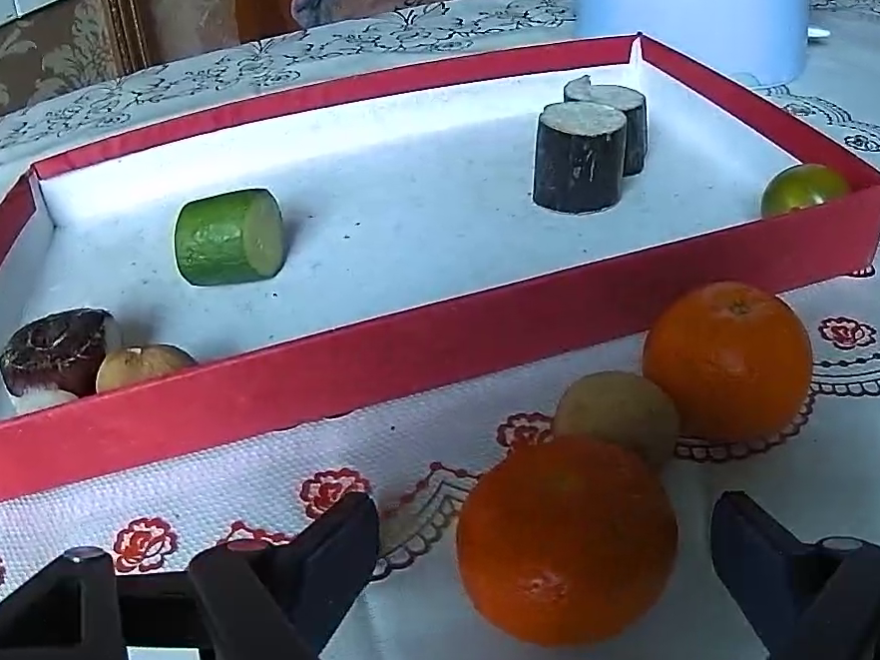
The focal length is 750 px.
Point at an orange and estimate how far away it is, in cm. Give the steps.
Location: (566, 529)
Opposite edges: (458, 557), (676, 523)
Apparent span = sqrt((676 - 458)^2 + (557 - 523)^2) = 221 px
Real span ≈ 4.3 cm
Depth = focal length * real span / apparent span = 750 * 4.3 / 221 = 14.6 cm
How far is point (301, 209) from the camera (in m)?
0.30
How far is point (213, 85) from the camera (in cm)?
47.5
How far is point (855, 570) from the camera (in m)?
0.09
